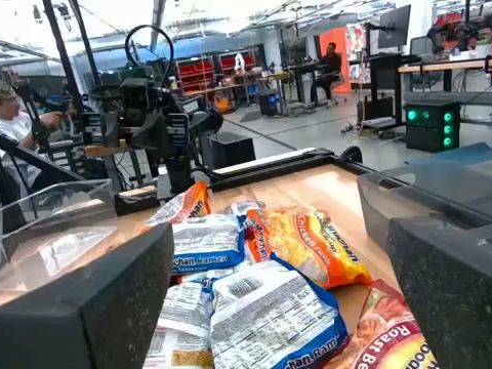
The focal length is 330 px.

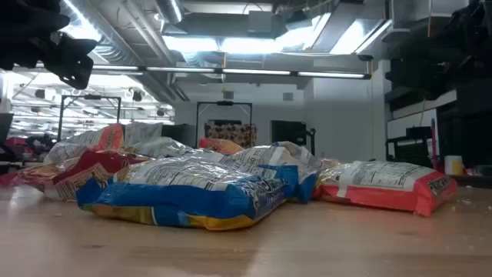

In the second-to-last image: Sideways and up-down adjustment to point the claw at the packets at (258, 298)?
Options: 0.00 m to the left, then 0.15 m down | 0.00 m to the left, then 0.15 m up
0.00 m to the left, then 0.15 m down
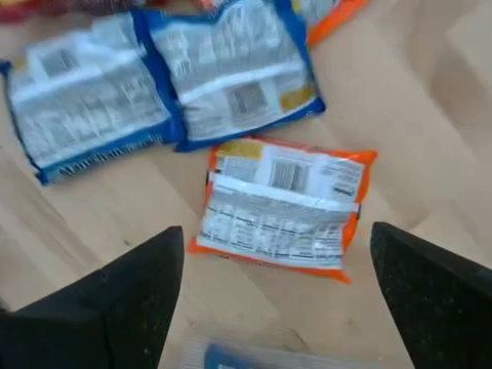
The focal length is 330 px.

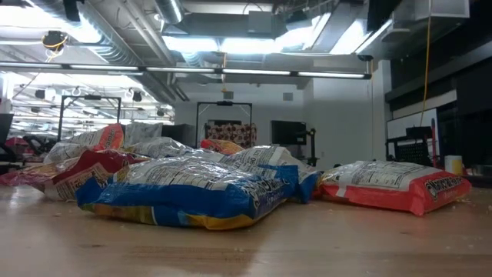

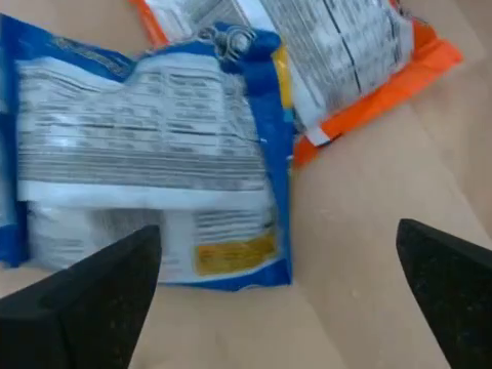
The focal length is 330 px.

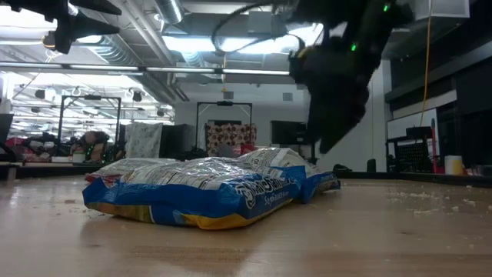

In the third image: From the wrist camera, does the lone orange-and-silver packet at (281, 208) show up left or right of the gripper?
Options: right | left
right
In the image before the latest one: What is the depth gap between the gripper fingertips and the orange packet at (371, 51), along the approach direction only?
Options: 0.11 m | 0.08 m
0.08 m
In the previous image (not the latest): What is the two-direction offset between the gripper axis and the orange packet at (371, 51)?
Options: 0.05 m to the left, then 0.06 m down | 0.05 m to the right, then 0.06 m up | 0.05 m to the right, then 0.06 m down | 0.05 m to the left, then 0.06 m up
0.05 m to the right, then 0.06 m up
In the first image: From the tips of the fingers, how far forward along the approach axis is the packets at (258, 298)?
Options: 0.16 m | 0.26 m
0.16 m
